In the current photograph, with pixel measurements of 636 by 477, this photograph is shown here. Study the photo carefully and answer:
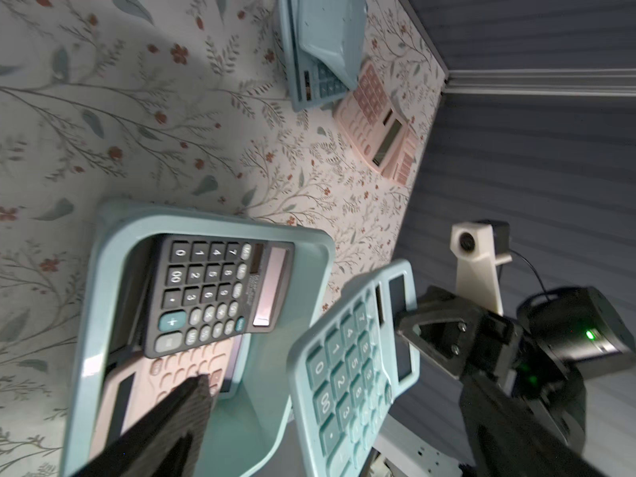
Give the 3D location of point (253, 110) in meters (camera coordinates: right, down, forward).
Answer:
(-0.079, -0.149, 0.337)

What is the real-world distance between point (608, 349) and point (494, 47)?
586 millimetres

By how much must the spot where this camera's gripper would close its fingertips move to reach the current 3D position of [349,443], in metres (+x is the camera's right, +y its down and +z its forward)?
(0.014, 0.066, 0.067)

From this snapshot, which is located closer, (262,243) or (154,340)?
(154,340)

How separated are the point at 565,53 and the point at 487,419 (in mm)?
719

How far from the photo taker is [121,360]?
0.786 ft

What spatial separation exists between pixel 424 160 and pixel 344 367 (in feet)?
2.43

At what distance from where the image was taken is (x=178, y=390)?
8.8 cm

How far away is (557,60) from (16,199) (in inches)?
33.48

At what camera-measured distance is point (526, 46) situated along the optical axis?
0.51 meters

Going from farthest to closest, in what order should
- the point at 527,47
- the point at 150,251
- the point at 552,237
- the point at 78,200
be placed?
1. the point at 552,237
2. the point at 527,47
3. the point at 78,200
4. the point at 150,251

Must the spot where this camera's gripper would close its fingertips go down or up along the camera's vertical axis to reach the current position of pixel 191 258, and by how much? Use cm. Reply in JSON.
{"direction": "up", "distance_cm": 3.4}

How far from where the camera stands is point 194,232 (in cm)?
18.4

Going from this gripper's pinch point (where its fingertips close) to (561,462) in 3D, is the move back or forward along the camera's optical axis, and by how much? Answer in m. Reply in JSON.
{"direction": "back", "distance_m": 0.039}

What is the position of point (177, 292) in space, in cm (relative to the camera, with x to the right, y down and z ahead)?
(-12.5, 4.5, 24.7)

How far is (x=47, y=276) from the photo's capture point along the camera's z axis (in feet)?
0.83

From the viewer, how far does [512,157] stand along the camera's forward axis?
62.7cm

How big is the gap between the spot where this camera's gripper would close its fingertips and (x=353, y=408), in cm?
9.0

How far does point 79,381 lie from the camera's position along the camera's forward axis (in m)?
0.16

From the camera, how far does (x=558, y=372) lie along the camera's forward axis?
255mm

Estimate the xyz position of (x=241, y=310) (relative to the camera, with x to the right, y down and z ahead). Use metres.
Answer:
(-0.086, 0.077, 0.310)

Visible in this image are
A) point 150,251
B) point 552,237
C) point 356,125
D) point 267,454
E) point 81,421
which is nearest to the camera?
point 81,421

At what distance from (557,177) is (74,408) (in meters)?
0.82

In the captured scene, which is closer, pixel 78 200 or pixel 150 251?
pixel 150 251

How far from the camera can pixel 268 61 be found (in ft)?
1.08

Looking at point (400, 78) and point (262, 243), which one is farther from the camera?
point (400, 78)

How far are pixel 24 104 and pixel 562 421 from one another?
0.53m
